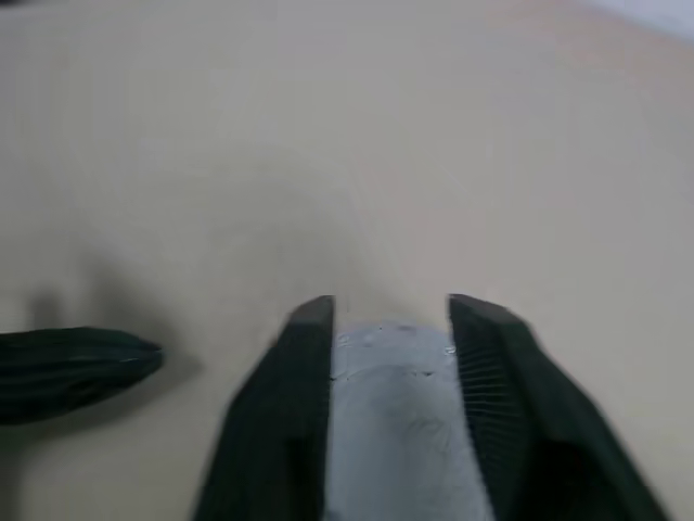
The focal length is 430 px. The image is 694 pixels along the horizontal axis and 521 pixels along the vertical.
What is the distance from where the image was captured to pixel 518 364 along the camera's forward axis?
0.222ft

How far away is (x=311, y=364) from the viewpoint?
6.8 centimetres

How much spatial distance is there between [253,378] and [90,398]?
0.443 feet

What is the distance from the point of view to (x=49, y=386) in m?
0.159

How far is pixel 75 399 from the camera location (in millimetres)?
164

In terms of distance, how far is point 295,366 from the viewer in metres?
0.068

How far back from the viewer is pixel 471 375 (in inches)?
3.30

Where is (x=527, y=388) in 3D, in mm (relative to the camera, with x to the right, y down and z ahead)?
(28, 19, 64)

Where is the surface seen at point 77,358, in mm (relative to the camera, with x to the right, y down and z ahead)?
(-100, 38, 162)

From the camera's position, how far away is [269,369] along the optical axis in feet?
0.223

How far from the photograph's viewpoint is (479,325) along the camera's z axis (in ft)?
0.267

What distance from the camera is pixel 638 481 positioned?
58mm

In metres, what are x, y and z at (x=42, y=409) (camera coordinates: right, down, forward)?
(-0.113, 0.057, 0.161)
